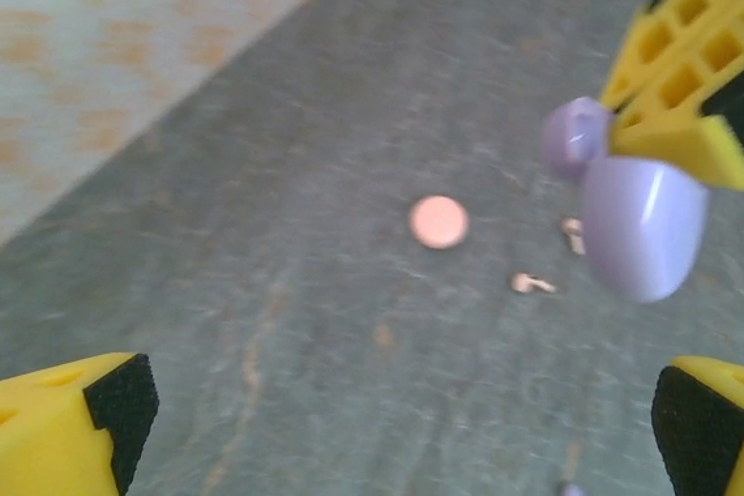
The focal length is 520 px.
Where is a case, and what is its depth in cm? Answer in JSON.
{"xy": [637, 223], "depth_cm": 11.2}
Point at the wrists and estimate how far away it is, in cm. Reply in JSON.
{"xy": [439, 223], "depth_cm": 46.0}
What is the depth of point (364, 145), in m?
0.528
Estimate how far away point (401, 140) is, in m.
0.530
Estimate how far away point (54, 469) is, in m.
0.067
